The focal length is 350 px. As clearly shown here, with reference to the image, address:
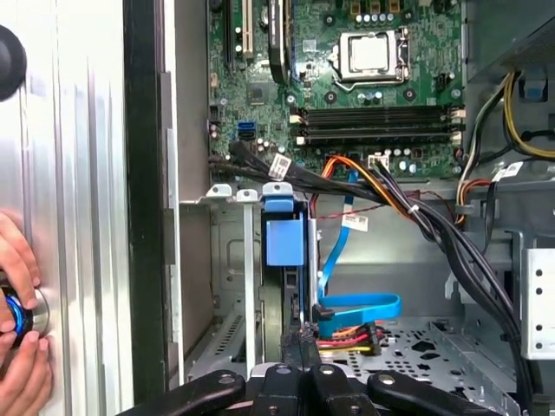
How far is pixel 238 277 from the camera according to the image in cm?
35.6

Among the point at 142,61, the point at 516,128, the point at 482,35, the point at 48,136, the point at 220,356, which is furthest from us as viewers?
the point at 48,136

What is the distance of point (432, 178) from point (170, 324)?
0.274 metres

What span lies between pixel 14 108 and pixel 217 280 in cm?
29.5

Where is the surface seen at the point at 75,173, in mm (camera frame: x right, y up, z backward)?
(-220, 43, -372)

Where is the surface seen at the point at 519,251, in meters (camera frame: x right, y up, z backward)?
(0.230, -0.037, -0.322)

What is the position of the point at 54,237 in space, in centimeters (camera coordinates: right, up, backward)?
(-24.5, -2.7, -37.5)

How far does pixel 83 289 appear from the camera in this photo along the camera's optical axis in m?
0.376

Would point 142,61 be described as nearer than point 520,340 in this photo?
Yes

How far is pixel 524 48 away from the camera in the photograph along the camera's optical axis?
26.2 centimetres

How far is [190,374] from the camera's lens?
8.70 inches

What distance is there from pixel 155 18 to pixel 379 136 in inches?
7.71

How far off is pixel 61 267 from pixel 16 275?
42 mm

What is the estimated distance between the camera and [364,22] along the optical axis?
32.5 centimetres

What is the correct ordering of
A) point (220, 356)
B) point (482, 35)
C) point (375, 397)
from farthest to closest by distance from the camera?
point (482, 35) → point (220, 356) → point (375, 397)

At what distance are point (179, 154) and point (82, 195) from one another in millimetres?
178

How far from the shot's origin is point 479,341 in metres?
0.304

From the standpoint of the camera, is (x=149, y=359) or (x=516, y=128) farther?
(x=516, y=128)

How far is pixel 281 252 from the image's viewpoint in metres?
0.199

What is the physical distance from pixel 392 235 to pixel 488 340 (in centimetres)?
12.2

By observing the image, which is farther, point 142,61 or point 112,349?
point 112,349

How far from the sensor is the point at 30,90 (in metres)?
0.373

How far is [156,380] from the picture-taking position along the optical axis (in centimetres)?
18.9
